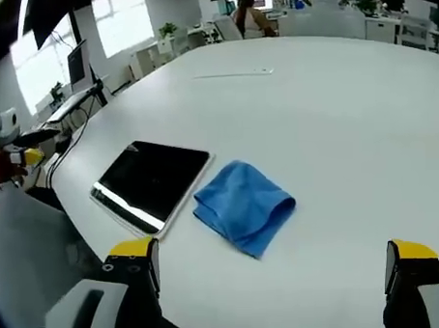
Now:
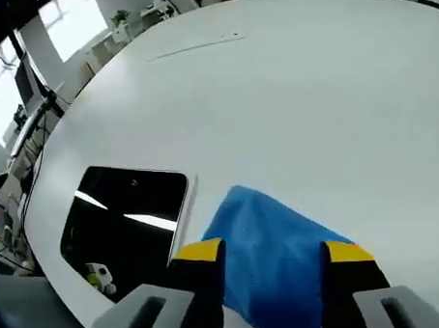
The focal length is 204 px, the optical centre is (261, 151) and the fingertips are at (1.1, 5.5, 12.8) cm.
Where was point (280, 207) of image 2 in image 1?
[259, 174]
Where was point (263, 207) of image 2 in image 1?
[248, 171]
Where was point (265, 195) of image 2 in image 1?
[252, 166]
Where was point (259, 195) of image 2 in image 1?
[249, 165]
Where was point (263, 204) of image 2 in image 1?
[249, 170]
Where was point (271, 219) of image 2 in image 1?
[251, 179]
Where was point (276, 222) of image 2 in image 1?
[254, 181]
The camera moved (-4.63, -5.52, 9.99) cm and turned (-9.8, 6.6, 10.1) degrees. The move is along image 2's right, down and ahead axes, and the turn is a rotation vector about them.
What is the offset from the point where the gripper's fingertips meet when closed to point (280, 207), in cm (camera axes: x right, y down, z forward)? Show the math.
Same point in image 1: (259, 174)
Lens distortion: small
Corrected for the turn = (259, 174) rotated by (9.8, -6.6, -10.1) degrees = (237, 141)
Parallax in y = 141 - 207 = -66 px
Pixels from centre = 141 - 151 = -10 px
Depth = (focal length × move down - pixels from centre × move ahead) / parallax = (204 × (-5.52) - (-10) × 9.99) / (-66) = (-1126.08 - (-99.9)) / (-66) = -1026.18 / (-66) = 15.5 cm
Right of the camera ≈ 1.6 cm
Down from the camera ≈ 4.4 cm
Offset = (right, down, depth) - fingertips = (1.6, 4.4, 15.5) - (1.1, 5.5, 12.8) = (0.5, -1.1, 2.7) cm
Between the fingers? no
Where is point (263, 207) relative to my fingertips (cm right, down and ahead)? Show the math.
Same point in image 1: (248, 171)
Lens distortion: small
Corrected for the turn = (248, 171) rotated by (9.8, -6.6, -10.1) degrees = (225, 140)
Parallax in y = 140 - 207 = -67 px
Pixels from centre = 140 - 151 = -11 px
Depth = (focal length × move down - pixels from centre × move ahead) / parallax = (204 × (-5.52) - (-11) × 9.99) / (-67) = (-1126.08 - (-109.89)) / (-67) = -1016.19 / (-67) = 15.2 cm
Right of the camera = (x - centre x) × depth / focal length = (263 - 261) × 15.2 / 204 = 0.1 cm
Down from the camera = (y - centre y) × depth / focal length = (207 - 151) × 15.2 / 204 = 4.2 cm
Offset = (right, down, depth) - fingertips = (0.1, 4.2, 15.2) - (1.1, 5.5, 12.8) = (-1.0, -1.3, 2.4) cm
Between the fingers? no
